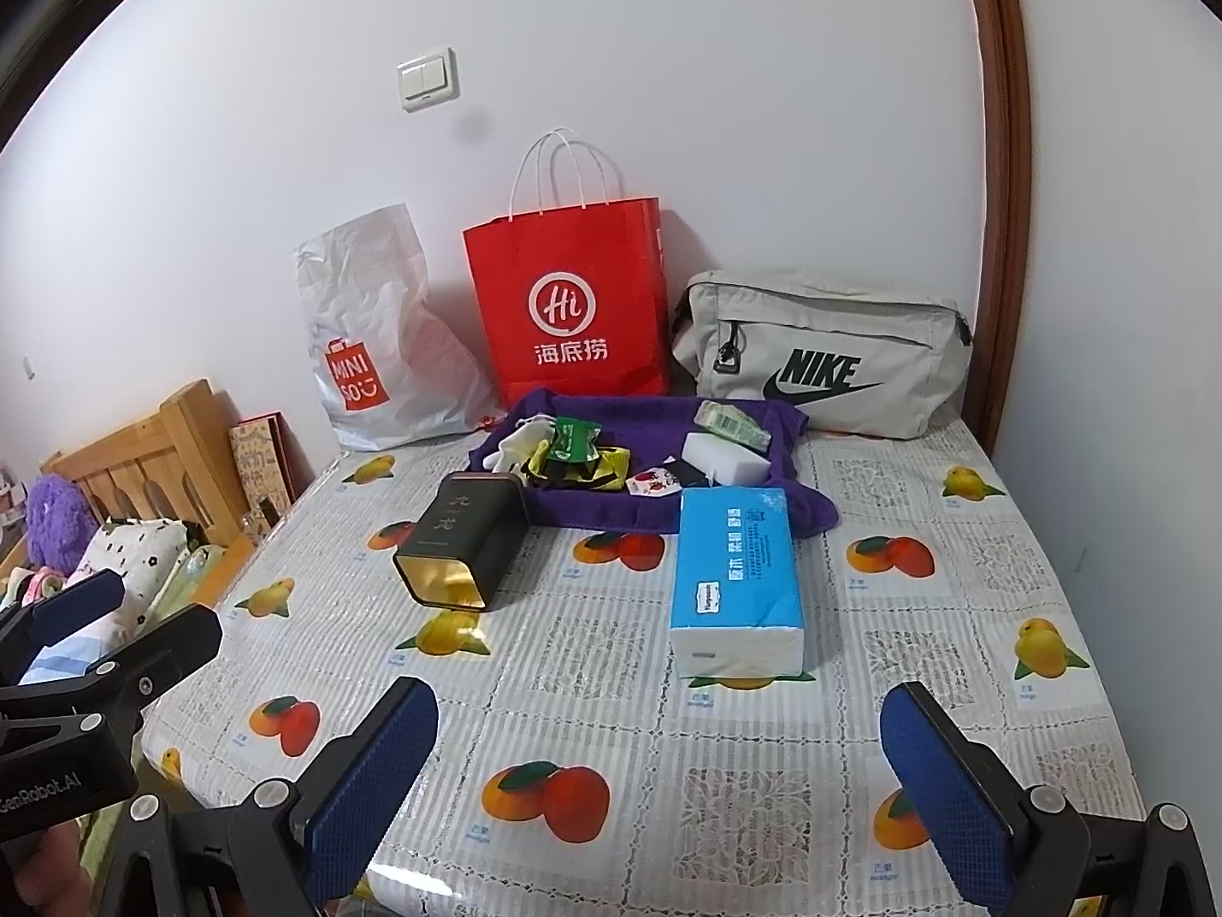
Turning the camera which way, right or left, would succeed in moving the grey Nike bag located at <864, 357> toward the centre of the frame?
=> right
Comparing closeness to the camera, which of these claims is a mistake: the sponge block located at <717, 458> is nearer or the blue tissue pack is nearer?
=> the sponge block is nearer
Suppose a robot must pull the grey Nike bag located at <864, 357>, not push it, so it ends up further off-centre in the image. Which side of the grey Nike bag located at <864, 357> should the gripper hold, right or left?
=> right
